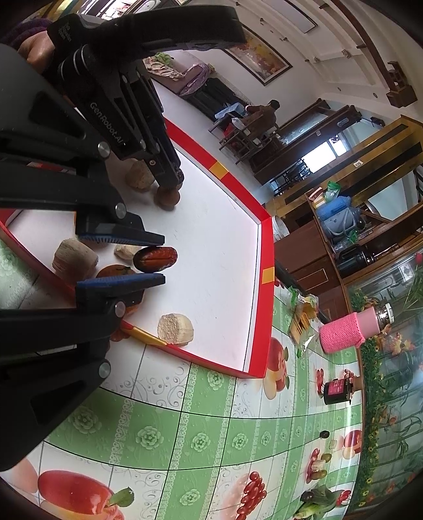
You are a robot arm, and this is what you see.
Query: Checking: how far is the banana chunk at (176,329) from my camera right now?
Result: ~13 centimetres
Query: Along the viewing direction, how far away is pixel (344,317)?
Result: ~37 centimetres
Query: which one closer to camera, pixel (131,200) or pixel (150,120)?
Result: pixel (150,120)
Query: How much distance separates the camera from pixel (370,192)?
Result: ~153 centimetres
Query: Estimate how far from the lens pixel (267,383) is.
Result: ~21 centimetres
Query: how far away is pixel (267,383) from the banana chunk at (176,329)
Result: ~16 centimetres
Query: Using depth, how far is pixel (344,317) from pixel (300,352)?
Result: ~18 centimetres
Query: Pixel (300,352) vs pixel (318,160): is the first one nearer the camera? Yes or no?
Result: yes
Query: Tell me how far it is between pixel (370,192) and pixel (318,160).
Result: ~260 centimetres
